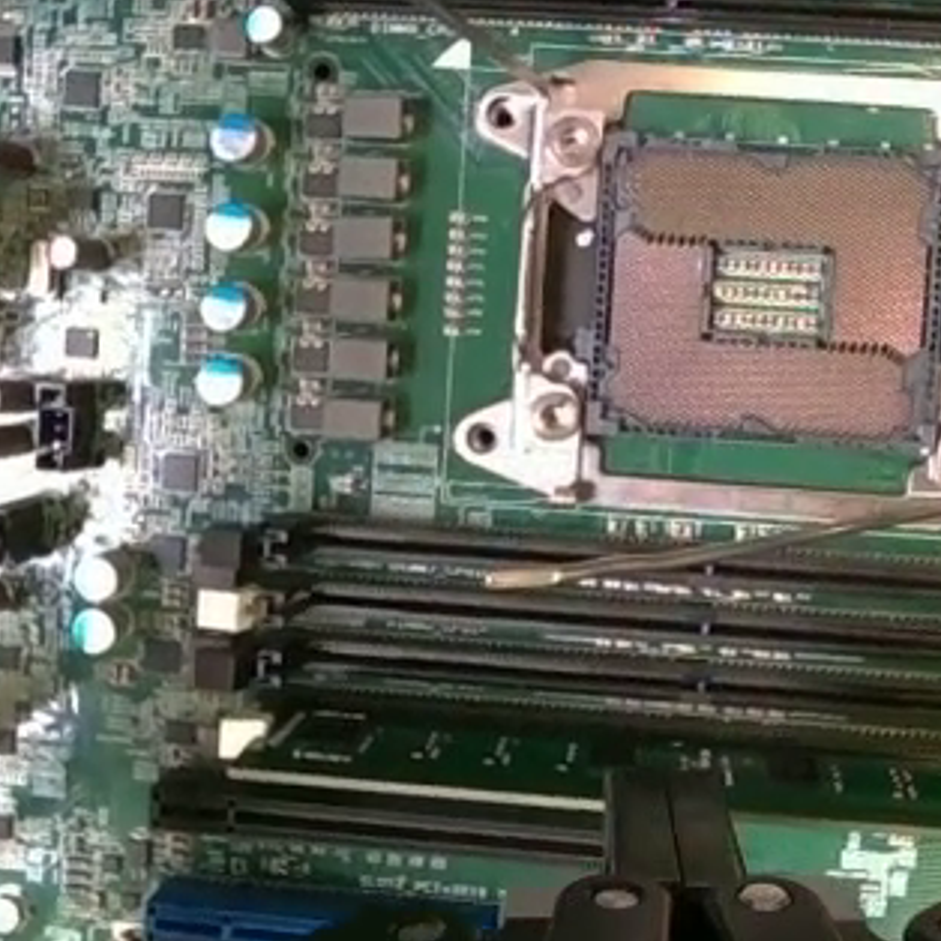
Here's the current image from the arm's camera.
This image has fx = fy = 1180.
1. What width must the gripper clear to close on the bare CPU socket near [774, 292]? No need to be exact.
57 millimetres
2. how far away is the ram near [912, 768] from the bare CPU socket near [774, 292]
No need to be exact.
83 millimetres
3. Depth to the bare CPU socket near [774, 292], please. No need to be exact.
202 millimetres
